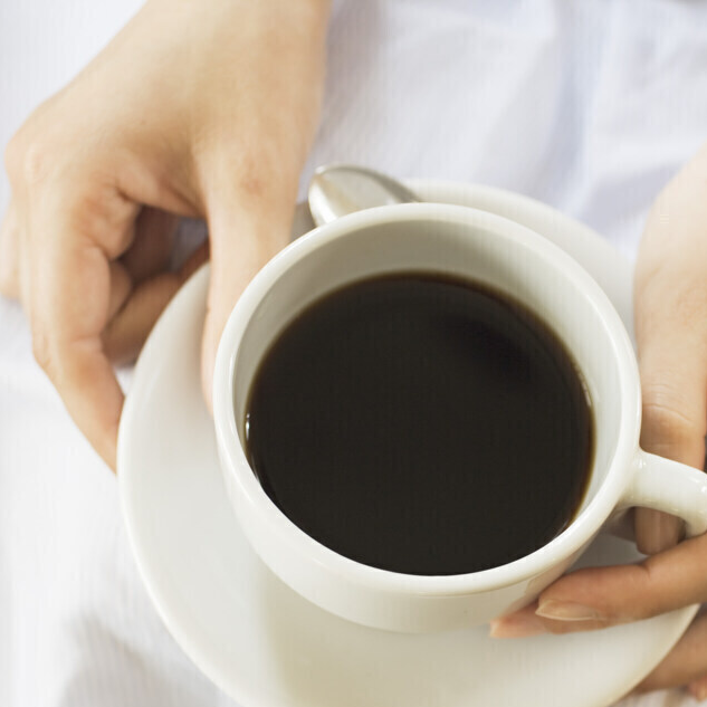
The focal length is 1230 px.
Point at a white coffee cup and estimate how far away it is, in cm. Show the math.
Pixel: (538, 295)
Edge pixels: (237, 307), (703, 528)
Size in pixels = √((703 − 237)² + (528 − 307)²) = 516 px
Real size ≈ 11.5 cm
Distance from the camera = focal length × real size ÷ size in pixels = 1230 × 11.5 ÷ 516 = 27.4 cm
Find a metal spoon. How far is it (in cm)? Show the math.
Pixel: (351, 192)
Edge pixels: (306, 194), (407, 188)
Size in pixels = √((407 − 306)² + (194 − 188)²) = 101 px
Real size ≈ 2.5 cm
Distance from the camera = focal length × real size ÷ size in pixels = 1230 × 2.5 ÷ 101 = 30.4 cm
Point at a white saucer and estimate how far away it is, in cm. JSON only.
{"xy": [319, 643], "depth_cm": 29.6}
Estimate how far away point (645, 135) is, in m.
0.38
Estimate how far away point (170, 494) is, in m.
0.30
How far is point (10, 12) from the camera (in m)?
0.39
